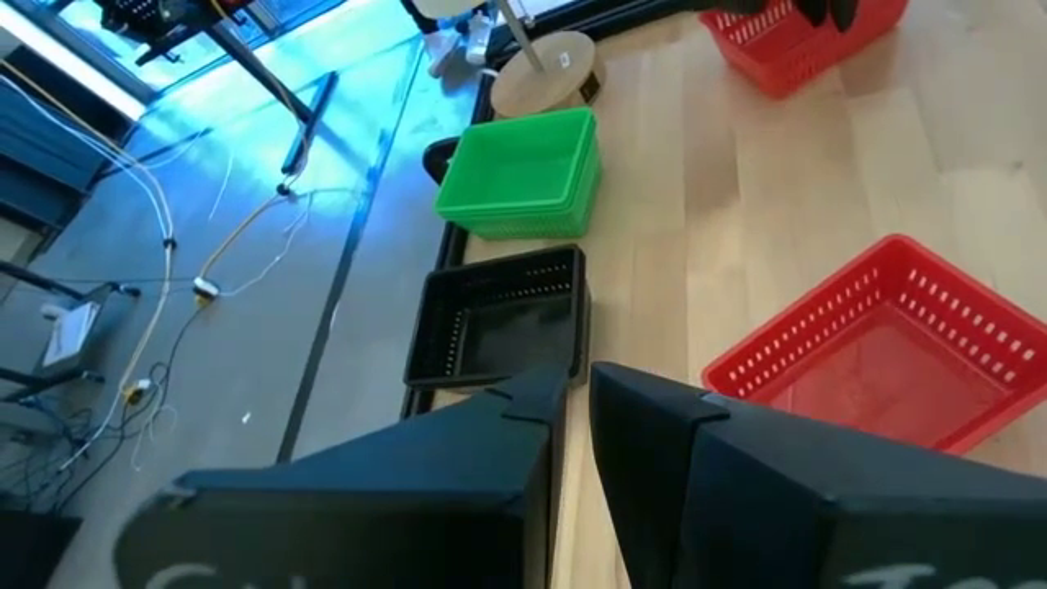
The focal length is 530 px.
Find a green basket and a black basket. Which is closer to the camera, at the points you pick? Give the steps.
Green basket: pixel (521, 180), depth ≈ 58.0 cm
Black basket: pixel (503, 313), depth ≈ 51.2 cm
Compare the depths: 51.2 < 58.0
Answer: black basket
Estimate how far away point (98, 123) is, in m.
4.276
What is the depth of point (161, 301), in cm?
274.9
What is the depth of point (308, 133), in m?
2.963
